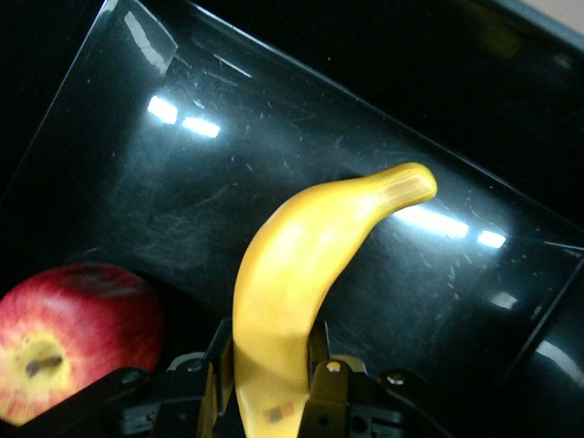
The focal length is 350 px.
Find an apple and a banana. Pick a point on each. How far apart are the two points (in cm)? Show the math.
Apple: pixel (79, 321), depth ≈ 14.1 cm
Banana: pixel (305, 245), depth ≈ 13.5 cm
Offset across the image ≈ 9.6 cm
Depth offset = 14.1 - 13.5 = 0.6 cm
Total distance = √(offset across the image² + depth offset²) = √(9.6² + 0.6²) = 9.6 cm
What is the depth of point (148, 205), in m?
0.20
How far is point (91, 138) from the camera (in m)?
0.20
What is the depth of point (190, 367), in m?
0.12
